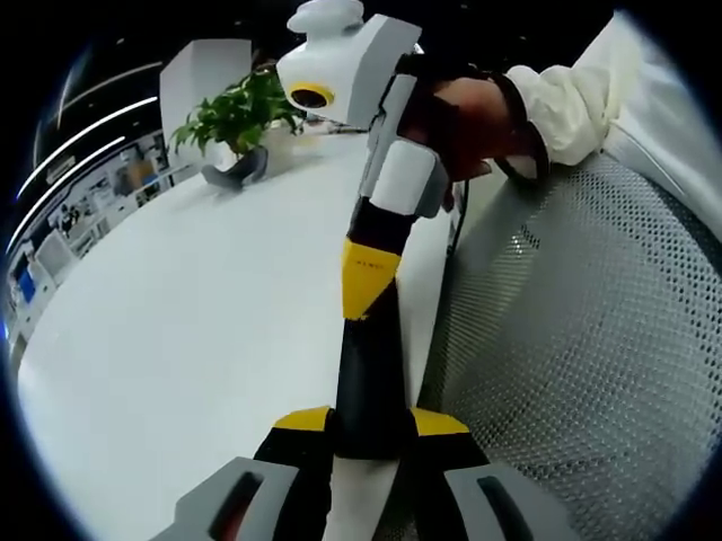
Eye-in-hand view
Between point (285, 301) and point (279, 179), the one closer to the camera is point (285, 301).
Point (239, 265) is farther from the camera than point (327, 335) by 65 millimetres.
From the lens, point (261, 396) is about 127 millimetres away.
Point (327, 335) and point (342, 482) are 100 millimetres apart.
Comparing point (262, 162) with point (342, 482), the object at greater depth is point (262, 162).
